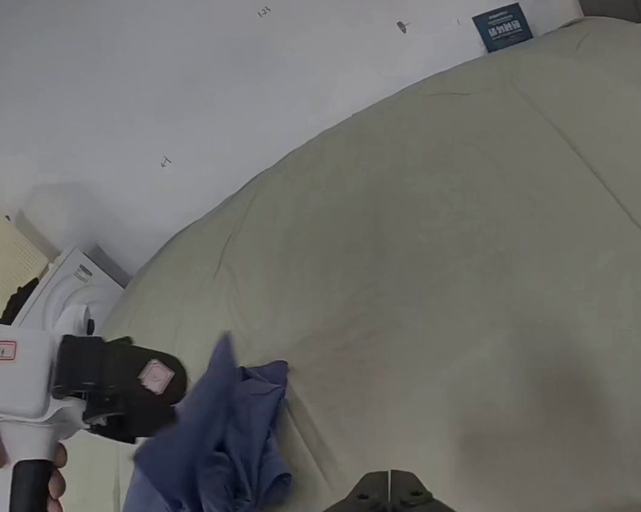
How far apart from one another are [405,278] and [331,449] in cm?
17.7

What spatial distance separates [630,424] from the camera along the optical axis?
0.402ft

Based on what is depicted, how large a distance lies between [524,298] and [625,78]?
1.554ft

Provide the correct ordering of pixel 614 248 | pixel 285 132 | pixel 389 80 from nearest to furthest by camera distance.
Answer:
pixel 614 248 → pixel 389 80 → pixel 285 132

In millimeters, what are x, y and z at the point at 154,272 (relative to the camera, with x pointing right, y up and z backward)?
(-592, -36, -1161)

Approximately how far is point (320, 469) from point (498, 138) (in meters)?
0.455

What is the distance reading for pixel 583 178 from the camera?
28.1cm

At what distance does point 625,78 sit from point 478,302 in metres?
0.492

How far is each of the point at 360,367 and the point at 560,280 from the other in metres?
0.183

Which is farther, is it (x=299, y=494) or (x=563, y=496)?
(x=299, y=494)

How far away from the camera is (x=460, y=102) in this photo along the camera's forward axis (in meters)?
0.610

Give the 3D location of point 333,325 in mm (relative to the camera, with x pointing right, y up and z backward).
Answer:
(13, -70, -345)

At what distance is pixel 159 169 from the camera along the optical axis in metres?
1.344

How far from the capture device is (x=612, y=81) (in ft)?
1.229

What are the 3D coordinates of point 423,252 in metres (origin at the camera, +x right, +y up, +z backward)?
(0.105, 0.006, -0.343)

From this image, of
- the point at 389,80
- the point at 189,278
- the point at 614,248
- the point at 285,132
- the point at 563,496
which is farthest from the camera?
the point at 285,132

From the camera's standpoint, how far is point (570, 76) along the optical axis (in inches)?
17.84

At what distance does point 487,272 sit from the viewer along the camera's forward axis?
27.4cm

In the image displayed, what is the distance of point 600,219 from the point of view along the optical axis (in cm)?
23.7

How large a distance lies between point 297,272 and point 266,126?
91.5 cm

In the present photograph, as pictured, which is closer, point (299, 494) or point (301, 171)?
point (299, 494)

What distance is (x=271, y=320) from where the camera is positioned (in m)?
0.424
